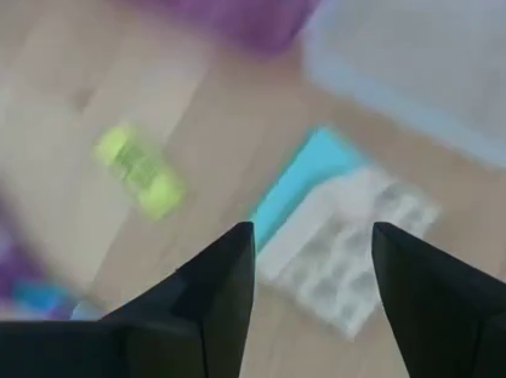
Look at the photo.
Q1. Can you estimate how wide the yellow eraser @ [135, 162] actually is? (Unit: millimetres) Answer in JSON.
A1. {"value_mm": 23}

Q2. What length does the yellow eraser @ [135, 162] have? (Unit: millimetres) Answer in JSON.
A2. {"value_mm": 52}

